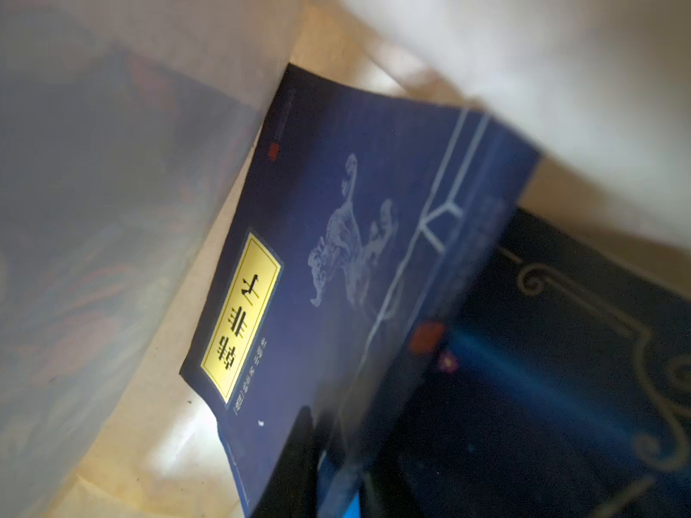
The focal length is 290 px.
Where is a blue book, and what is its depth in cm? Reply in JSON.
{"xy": [385, 184], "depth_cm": 8.1}
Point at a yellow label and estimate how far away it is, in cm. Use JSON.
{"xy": [250, 288], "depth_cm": 12.6}
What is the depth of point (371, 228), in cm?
8.3
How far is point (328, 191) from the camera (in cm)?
9.9
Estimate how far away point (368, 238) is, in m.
0.084
